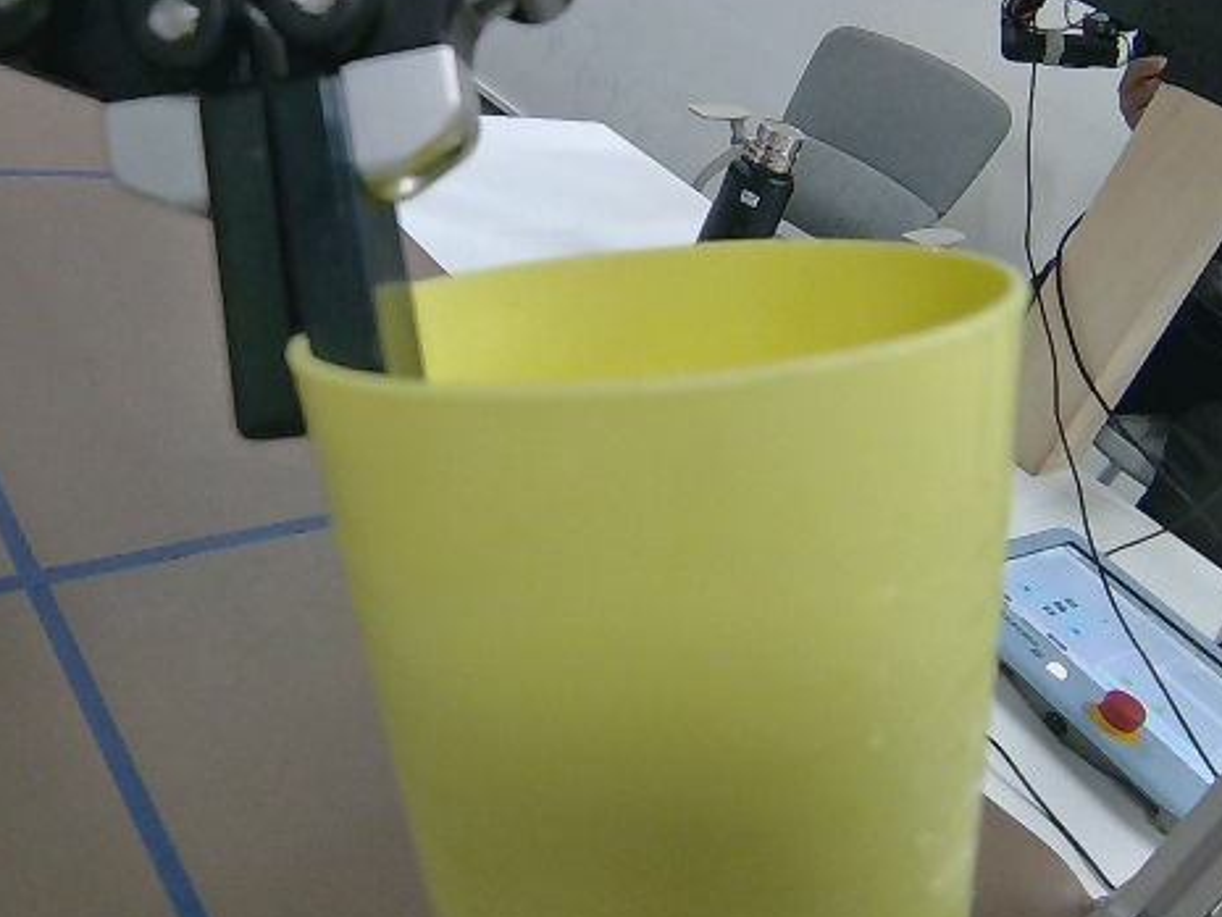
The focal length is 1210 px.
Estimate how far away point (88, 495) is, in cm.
62.1
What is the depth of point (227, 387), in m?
0.741
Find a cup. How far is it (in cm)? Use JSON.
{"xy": [668, 532], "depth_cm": 12.9}
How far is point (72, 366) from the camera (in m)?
0.710
